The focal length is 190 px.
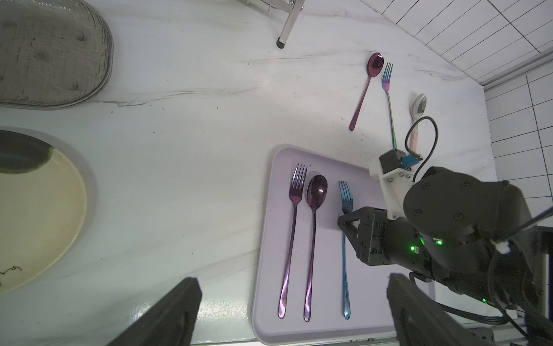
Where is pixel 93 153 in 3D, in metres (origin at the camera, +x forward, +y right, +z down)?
(0.230, -0.225, -0.021)

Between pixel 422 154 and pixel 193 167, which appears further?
pixel 422 154

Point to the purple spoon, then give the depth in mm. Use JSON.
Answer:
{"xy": [315, 192], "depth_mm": 319}

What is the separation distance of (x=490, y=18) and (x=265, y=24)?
1.983 ft

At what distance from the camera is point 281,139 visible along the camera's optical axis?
13.20 inches

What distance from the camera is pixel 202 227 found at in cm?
26.3

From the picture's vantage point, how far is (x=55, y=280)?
0.656 ft

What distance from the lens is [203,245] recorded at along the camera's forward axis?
0.260 meters

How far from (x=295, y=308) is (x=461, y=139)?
656 mm

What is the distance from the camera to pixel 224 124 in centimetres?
30.0

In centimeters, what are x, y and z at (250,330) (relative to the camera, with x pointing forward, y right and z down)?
(26.2, -4.3, 20.0)

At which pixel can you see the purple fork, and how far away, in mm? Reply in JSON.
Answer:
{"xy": [294, 192], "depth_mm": 319}

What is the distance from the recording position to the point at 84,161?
0.226 meters

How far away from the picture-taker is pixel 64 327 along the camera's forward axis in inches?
7.78

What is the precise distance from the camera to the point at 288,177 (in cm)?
32.7

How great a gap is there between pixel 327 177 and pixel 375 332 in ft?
0.881

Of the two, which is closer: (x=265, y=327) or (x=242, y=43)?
(x=265, y=327)

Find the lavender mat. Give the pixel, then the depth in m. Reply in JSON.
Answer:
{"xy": [329, 161], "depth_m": 0.367}

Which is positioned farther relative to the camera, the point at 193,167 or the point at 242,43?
the point at 242,43

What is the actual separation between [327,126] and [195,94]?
0.777 feet
